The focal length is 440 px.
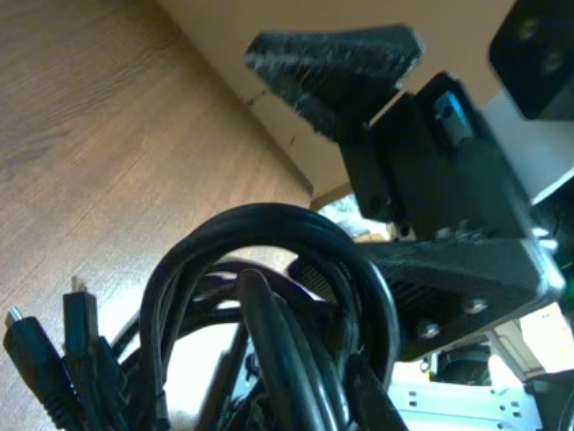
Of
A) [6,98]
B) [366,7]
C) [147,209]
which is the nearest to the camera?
[6,98]

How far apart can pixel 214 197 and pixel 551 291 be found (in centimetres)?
58.6

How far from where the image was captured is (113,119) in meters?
0.597

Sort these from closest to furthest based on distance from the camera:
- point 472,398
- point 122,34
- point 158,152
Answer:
point 472,398 < point 158,152 < point 122,34

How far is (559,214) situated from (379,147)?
0.108 meters

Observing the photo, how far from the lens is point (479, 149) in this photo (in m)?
0.179

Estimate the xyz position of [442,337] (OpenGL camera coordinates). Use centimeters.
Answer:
(5.7, -4.5, -15.8)

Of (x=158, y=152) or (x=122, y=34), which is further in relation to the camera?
(x=122, y=34)

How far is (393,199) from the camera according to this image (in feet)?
0.685

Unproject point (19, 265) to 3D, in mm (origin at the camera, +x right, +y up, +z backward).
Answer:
(-245, -46, -431)

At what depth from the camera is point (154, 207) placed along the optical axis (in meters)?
0.587

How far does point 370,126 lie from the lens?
0.793ft

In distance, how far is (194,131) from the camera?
719 millimetres

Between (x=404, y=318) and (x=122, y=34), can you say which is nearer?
(x=404, y=318)

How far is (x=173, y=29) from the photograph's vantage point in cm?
79.5

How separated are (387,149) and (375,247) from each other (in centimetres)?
10.2

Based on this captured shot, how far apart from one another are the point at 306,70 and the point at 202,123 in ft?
1.901

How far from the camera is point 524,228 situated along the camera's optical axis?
152 mm

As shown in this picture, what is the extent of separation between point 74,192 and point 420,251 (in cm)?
46.2

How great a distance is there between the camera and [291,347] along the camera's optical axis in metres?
0.077

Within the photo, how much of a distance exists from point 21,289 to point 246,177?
41.5 cm

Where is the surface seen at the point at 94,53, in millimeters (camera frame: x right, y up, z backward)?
(-257, 218, -623)

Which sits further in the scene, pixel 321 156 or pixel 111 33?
pixel 321 156
